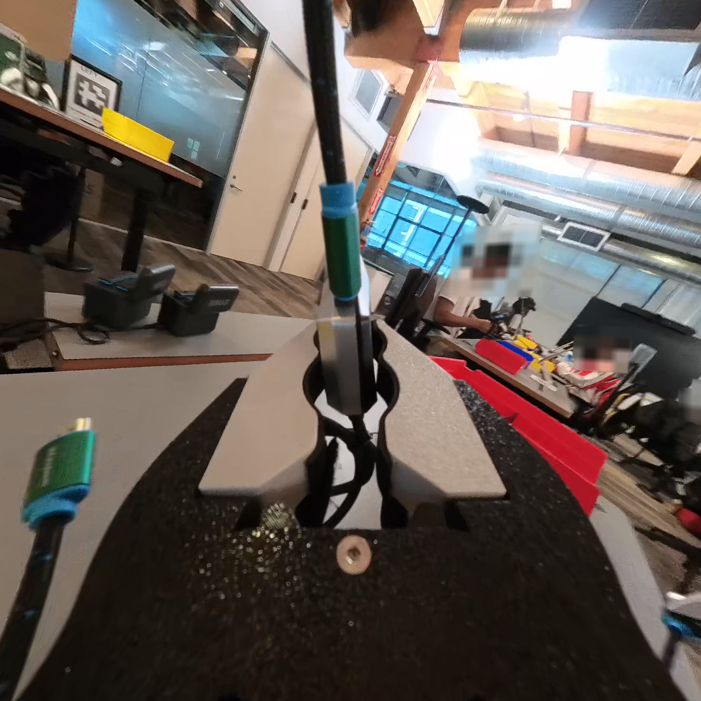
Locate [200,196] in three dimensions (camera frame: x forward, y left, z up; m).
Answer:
(3.495, 1.781, 1.824)

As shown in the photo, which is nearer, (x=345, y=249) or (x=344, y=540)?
(x=344, y=540)

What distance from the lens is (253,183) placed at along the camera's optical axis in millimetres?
3811

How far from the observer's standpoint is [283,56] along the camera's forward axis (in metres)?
3.273

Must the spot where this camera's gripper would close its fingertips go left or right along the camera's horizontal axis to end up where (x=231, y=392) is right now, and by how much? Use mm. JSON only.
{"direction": "left", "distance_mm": 36}

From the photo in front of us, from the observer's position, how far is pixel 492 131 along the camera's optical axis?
183.71 inches

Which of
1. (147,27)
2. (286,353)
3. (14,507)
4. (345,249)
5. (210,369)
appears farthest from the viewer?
(147,27)

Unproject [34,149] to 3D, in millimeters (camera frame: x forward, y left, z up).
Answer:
(1041, 1117, 710)

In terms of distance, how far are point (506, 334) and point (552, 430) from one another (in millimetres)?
3053

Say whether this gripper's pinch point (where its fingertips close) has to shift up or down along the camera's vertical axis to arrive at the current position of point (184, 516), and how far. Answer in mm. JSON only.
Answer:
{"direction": "down", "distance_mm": 48}

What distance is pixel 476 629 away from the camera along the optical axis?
1.65 inches

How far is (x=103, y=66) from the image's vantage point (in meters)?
2.441

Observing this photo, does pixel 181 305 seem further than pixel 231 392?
Yes

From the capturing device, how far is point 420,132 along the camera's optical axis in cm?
457.8

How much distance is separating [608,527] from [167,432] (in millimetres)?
662

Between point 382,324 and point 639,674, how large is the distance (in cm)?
10.3

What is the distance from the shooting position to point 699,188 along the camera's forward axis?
3.189m

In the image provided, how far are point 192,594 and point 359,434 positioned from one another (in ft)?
0.253

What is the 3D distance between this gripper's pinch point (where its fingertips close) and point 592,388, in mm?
3284

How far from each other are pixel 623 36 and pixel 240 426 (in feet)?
9.543

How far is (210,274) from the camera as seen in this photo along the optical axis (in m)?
3.124

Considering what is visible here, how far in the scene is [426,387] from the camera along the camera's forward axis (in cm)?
9.1

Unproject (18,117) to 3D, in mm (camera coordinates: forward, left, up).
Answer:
(988, 1117, 782)

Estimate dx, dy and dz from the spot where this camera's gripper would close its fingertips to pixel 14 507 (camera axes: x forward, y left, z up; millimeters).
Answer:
(22, 199, -108)

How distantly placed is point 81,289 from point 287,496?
7.808 feet

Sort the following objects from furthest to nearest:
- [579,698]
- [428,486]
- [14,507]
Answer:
[14,507] > [428,486] > [579,698]

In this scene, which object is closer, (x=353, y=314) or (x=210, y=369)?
(x=353, y=314)
